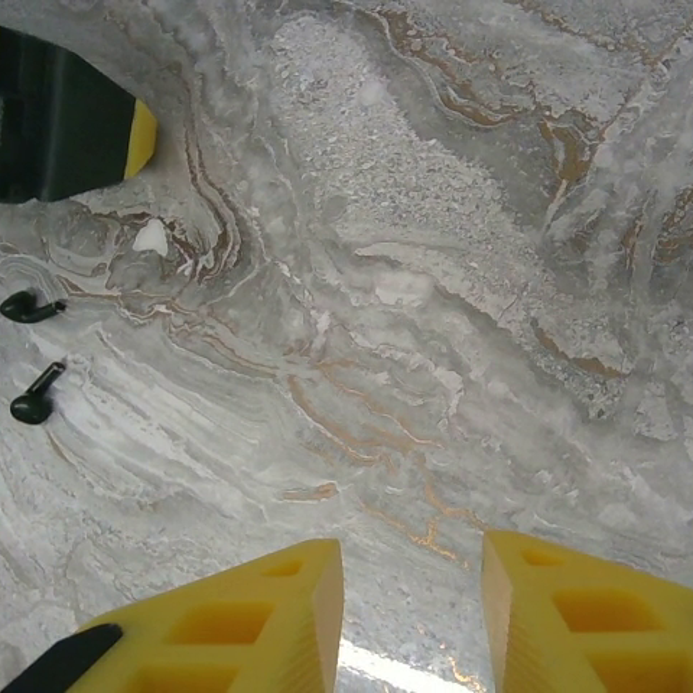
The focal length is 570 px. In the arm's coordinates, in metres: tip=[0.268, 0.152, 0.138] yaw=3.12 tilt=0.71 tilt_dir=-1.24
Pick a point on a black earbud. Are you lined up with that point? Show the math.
Black earbud: at (19, 306)
Spot straight below the gripper: (505, 505)
Error right in the image ≈ -0.240 m
Error up in the image ≈ 0.094 m
Image right, in the arm's axes = (cos(yaw), sin(yaw)) = (cos(3.12), sin(3.12)) = (-1.000, 0.022)
Image up, in the arm's axes = (-sin(yaw), cos(yaw)) = (-0.022, -1.000)
Move = error right × image right + error up × image up = -0.240 × (-1.000, 0.022) + 0.094 × (-0.022, -1.000) = (0.238, -0.099) m
Target = tip + move = (0.268, 0.152) + (0.238, -0.099) = (0.506, 0.053) m
Length of the move = √(0.238² + (-0.099)²) = 0.258 m
Lined up (within 0.02 m)? 0.258 ≥ 0.02, so no
